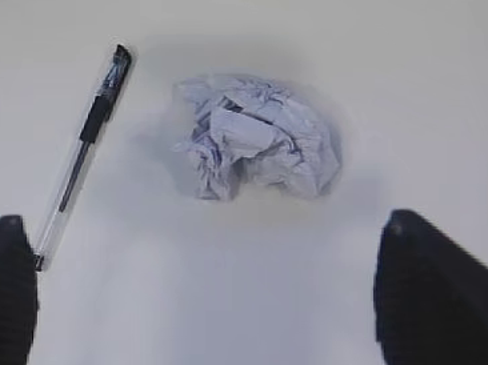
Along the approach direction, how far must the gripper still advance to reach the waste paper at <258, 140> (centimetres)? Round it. It's 21 centimetres.
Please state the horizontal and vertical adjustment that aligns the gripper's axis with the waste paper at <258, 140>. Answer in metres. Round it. Go 0.04 metres to the right and 0.10 metres down.
